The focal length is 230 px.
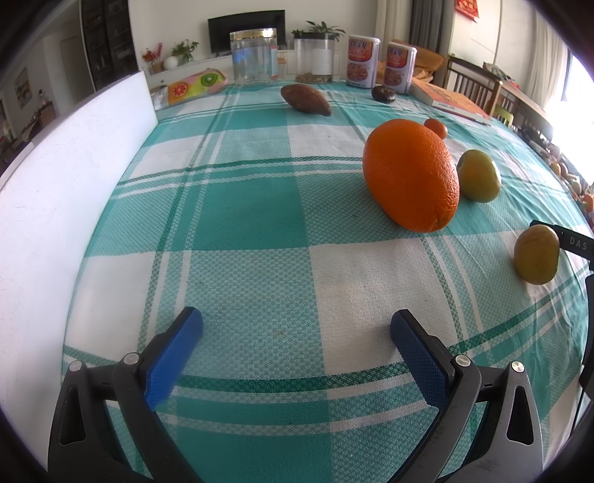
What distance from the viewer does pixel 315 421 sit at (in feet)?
0.264

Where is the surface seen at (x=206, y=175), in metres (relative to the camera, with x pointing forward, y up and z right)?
(0.186, 0.063, -0.077)

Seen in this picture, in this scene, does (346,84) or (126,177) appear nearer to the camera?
(126,177)

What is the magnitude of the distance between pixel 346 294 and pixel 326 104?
9.50 inches

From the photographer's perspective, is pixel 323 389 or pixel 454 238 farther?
pixel 454 238

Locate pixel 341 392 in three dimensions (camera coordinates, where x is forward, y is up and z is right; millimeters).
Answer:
(89, -68, 22)

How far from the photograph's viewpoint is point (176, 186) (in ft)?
0.582

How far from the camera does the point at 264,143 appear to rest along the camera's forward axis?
216mm

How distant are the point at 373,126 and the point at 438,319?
0.794ft

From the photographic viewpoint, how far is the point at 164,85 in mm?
1906

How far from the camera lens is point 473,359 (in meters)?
0.089

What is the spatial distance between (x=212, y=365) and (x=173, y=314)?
0.121ft

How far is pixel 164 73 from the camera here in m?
1.790

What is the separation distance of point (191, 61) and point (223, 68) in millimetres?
448

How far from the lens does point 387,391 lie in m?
0.087

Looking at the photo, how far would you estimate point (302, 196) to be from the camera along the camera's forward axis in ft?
0.543

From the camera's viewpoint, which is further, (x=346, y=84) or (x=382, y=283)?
(x=346, y=84)
